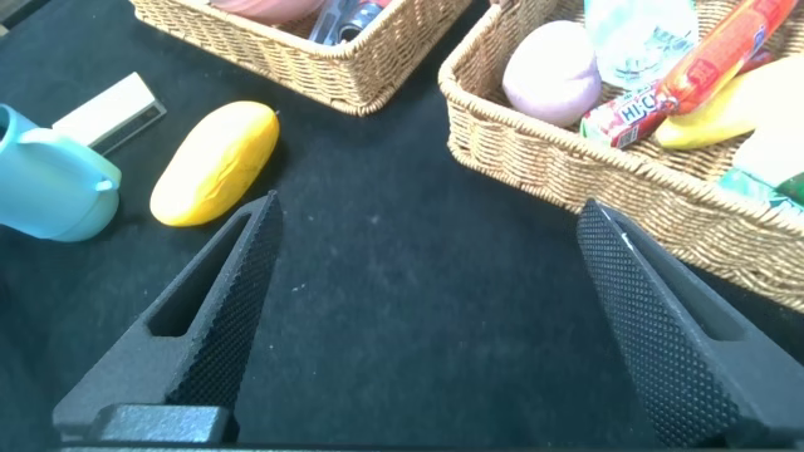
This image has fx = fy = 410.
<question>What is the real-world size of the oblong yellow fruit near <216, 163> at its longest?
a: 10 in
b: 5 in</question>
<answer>b: 5 in</answer>
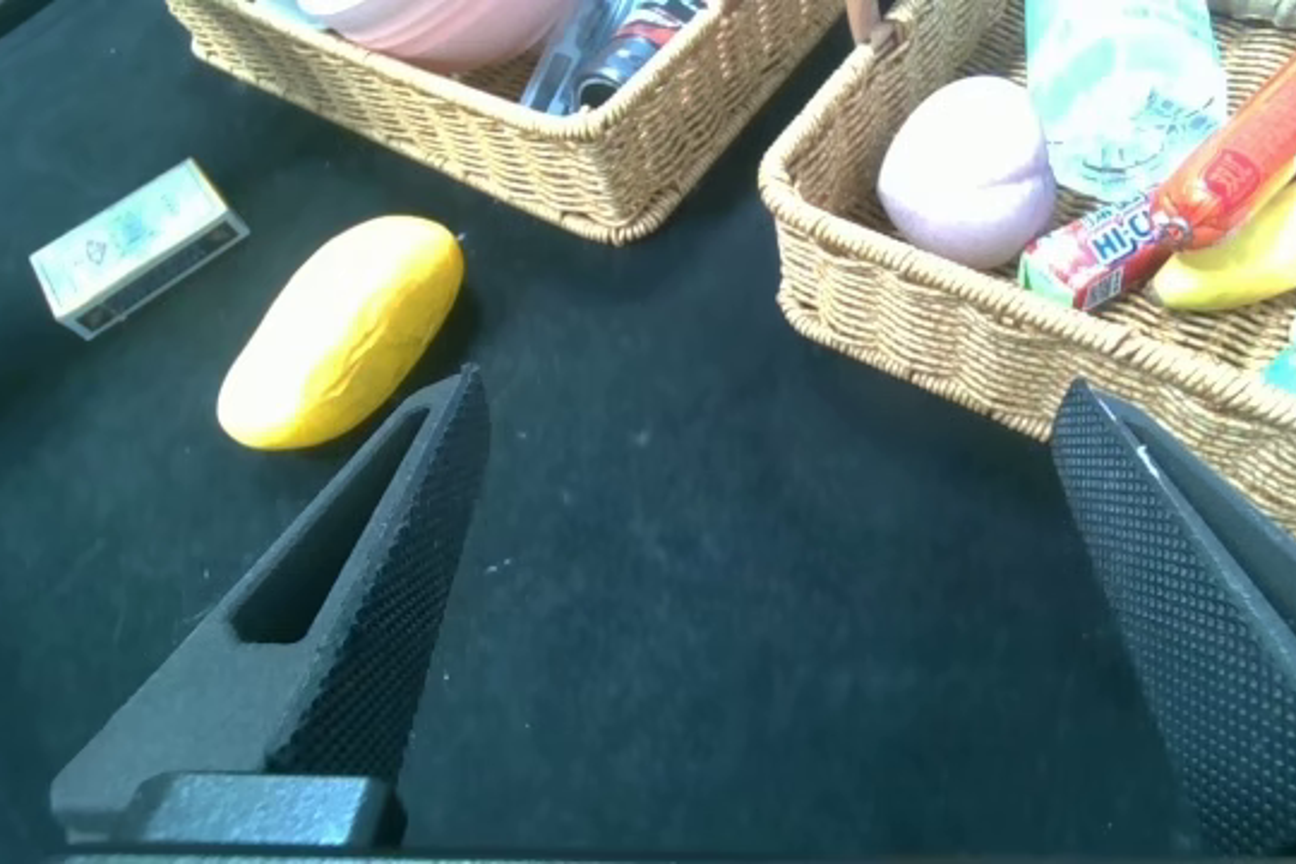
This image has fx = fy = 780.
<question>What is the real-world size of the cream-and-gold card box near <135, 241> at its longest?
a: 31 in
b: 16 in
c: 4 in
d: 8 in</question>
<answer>c: 4 in</answer>
